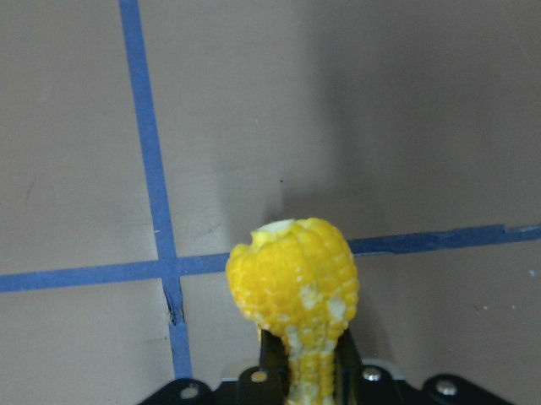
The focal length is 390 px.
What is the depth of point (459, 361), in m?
0.206
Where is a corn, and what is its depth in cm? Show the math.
Location: (293, 284)
Opposite edges: (268, 330), (358, 284)
Span in pixels = sqrt((358 - 268)**2 + (330 - 284)**2) = 101 px
True span ~ 3.7 cm
Distance = focal length * true span / span in pixels = 390 * 3.7 / 101 = 14.3 cm
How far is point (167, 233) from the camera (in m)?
0.207
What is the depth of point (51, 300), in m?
0.214
